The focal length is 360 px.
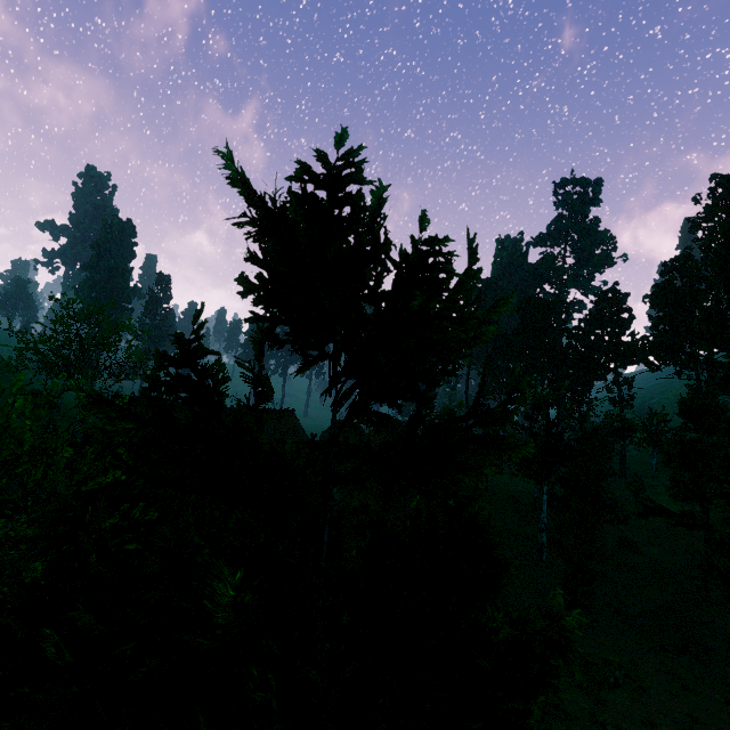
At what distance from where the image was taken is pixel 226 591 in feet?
4.67

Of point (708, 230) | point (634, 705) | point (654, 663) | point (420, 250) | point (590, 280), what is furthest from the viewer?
point (590, 280)

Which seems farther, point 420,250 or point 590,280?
point 590,280

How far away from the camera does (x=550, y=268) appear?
73.9 metres

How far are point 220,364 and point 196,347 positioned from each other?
6.4 inches

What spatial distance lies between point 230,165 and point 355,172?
2.18 feet

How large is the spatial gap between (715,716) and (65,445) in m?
24.5

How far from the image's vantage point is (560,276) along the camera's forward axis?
70250mm

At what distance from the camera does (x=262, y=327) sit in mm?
2322

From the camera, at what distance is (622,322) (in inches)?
2265

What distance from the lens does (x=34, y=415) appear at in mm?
10750

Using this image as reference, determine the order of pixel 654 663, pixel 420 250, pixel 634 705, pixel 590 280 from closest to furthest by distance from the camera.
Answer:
pixel 420 250 → pixel 634 705 → pixel 654 663 → pixel 590 280

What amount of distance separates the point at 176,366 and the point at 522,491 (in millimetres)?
52852

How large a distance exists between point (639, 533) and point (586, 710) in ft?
95.5

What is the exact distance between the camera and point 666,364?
51125 mm

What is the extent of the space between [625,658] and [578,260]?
7645 centimetres

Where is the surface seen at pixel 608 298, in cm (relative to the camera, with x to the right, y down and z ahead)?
(4049, -1109, 6069)

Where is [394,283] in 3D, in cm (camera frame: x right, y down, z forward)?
(16, -45, 203)

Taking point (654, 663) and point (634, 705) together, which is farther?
point (654, 663)

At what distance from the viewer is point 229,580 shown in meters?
1.42

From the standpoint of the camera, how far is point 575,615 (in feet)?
10.5

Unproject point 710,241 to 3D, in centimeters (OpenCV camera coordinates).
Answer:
(4611, -1654, 4878)

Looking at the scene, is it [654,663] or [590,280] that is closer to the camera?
[654,663]
